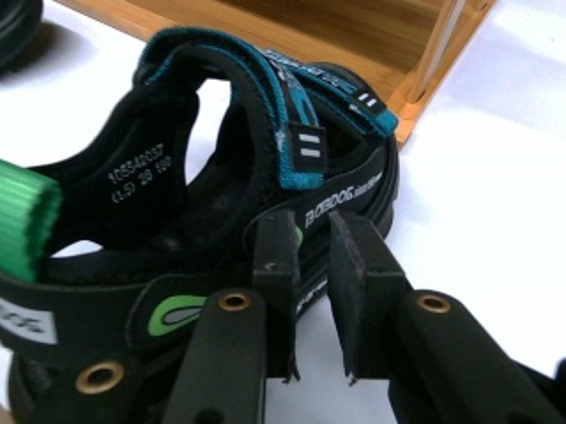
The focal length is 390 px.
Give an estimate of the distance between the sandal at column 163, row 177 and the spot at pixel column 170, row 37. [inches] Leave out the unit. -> 2
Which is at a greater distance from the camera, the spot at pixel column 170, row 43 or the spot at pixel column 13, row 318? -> spot at pixel column 170, row 43
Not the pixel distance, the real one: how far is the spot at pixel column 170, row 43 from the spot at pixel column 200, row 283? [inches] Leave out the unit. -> 3
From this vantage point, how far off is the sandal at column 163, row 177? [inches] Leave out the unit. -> 5
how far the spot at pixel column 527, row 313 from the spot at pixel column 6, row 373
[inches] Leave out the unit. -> 8
